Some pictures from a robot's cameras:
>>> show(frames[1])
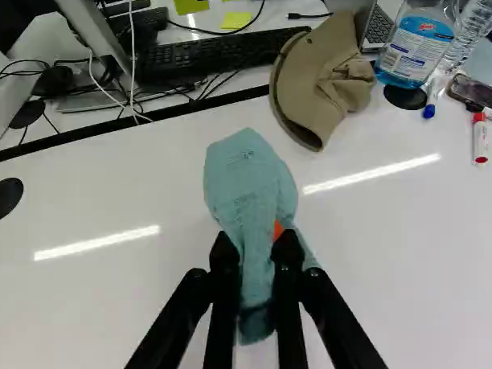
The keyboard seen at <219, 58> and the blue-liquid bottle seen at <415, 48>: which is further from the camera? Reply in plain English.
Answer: The keyboard, it's more distant.
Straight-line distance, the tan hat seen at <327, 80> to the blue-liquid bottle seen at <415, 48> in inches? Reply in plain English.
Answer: Straight line: 5.9 inches.
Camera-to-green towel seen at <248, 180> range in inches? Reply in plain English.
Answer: Somewhere near 5.3 inches.
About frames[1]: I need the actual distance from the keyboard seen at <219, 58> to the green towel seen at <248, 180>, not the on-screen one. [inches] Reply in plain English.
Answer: Approximately 15.4 inches.
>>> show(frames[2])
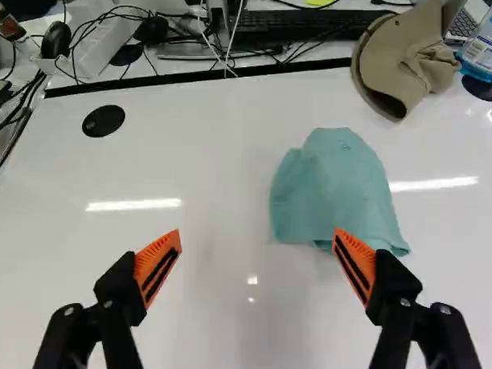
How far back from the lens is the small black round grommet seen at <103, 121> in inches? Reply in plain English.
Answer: 15.8 inches, roughly.
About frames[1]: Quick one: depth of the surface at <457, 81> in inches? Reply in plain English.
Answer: It's about 14.6 inches away.
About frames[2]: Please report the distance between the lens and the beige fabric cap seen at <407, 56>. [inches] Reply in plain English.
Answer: 14.9 inches.
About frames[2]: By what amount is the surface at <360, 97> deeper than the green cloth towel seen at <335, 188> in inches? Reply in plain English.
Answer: About 5.5 inches further away.
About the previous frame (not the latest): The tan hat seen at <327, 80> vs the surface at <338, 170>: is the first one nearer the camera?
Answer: No
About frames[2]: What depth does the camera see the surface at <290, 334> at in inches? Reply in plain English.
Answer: I'd estimate 8.6 inches.
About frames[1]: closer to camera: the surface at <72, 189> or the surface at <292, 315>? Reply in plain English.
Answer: Pretty sure it's the surface at <292, 315>.
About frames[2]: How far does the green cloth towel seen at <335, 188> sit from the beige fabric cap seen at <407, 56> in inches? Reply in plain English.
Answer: It comes to 14.6 inches.
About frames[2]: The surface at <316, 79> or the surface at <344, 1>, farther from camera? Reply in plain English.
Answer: The surface at <344, 1> is the farther one.
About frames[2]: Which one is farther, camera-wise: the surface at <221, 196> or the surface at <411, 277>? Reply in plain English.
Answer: The farther one is the surface at <221, 196>.
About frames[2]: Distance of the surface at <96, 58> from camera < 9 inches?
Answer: No
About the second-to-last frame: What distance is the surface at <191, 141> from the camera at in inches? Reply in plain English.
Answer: Approximately 14.5 inches.
